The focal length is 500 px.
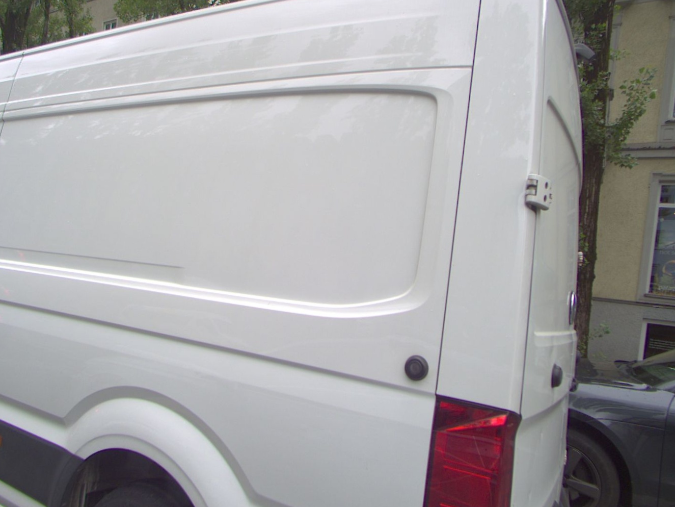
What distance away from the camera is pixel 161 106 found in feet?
6.61

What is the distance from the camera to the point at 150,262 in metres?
1.80

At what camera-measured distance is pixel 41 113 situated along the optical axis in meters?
2.41

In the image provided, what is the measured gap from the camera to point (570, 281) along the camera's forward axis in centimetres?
125

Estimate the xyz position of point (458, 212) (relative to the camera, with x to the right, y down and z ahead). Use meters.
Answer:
(0.33, -0.11, 1.42)

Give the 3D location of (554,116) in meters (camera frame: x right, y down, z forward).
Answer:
(0.56, -0.34, 1.37)

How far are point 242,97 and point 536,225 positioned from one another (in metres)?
0.98

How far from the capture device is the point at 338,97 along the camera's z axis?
1.36m

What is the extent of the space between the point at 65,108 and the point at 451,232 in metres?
1.88

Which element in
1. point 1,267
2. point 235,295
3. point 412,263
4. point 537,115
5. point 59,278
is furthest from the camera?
point 1,267

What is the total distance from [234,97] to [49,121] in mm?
1247

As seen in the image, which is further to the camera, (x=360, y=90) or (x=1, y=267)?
(x=1, y=267)

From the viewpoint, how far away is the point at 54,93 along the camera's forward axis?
2393 mm

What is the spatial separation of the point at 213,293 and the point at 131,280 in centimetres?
40

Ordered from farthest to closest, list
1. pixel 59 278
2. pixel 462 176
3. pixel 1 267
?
pixel 1 267 → pixel 59 278 → pixel 462 176

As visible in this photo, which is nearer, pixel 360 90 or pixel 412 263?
pixel 412 263

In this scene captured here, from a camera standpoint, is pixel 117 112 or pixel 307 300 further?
pixel 117 112

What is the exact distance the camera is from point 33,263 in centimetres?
223

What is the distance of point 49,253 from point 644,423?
3.72 meters

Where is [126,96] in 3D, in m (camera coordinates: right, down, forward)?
(-0.90, -0.64, 2.13)

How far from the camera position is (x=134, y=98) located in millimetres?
2103

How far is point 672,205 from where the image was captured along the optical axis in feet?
44.0

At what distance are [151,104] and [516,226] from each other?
156cm
